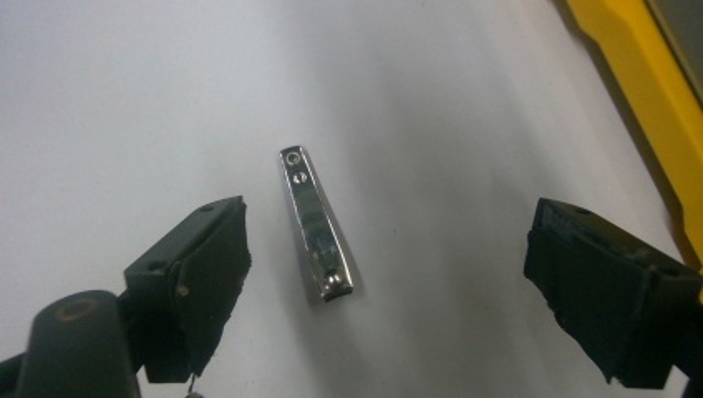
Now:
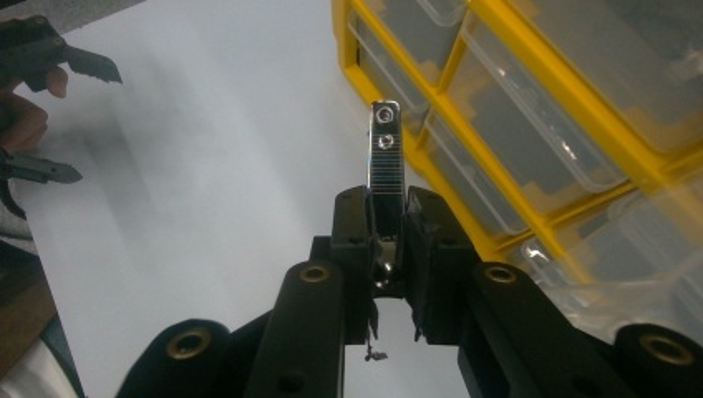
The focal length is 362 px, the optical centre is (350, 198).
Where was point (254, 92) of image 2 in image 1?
out of view
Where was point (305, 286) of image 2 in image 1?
on the gripper
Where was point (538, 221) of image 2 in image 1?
out of view
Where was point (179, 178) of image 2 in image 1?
out of view
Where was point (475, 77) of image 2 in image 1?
out of view
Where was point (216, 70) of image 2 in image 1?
out of view
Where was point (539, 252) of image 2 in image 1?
out of view
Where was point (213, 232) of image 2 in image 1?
[50, 70]
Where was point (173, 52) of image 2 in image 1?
out of view
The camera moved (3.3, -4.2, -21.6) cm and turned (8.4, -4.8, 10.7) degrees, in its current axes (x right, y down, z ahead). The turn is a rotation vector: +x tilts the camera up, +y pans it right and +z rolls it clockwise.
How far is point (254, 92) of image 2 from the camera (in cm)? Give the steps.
Match in image 1: out of view, so can't triangulate
Depth ≈ 41.2 cm
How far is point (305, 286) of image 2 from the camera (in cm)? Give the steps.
Match in image 1: it moves with the camera, so can't triangulate
Depth ≈ 6.7 cm
